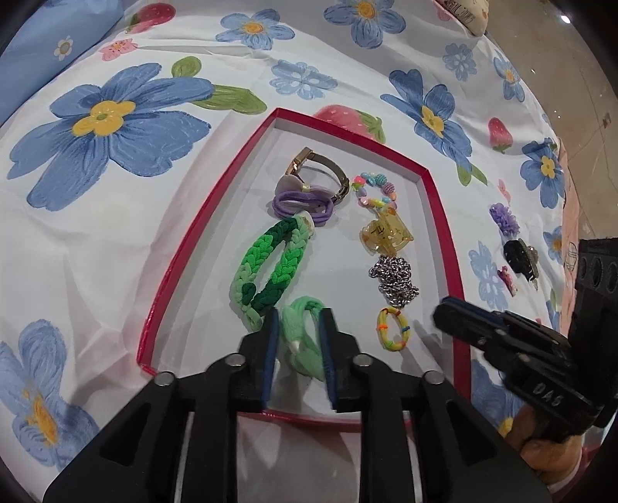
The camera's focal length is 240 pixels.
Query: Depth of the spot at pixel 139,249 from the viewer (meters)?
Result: It's about 0.135 m away.
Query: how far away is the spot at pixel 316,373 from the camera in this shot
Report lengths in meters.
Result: 0.119 m from the camera.
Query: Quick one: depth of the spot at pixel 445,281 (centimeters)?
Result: Around 18.9 cm.
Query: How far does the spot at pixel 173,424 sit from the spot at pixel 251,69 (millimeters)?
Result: About 422 mm apart.
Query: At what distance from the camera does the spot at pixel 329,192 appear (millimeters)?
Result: 185 mm, roughly.
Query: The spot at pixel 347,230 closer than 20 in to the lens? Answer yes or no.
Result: yes
